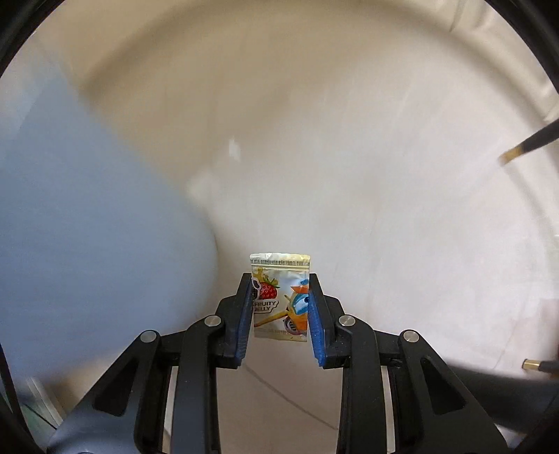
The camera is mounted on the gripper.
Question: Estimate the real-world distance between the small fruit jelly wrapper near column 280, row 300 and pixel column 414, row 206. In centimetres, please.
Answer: 19.0 cm

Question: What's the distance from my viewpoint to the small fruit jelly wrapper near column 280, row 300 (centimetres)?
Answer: 10.4 cm

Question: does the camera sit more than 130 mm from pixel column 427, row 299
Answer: yes

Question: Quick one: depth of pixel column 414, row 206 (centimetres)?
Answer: 20.4 cm

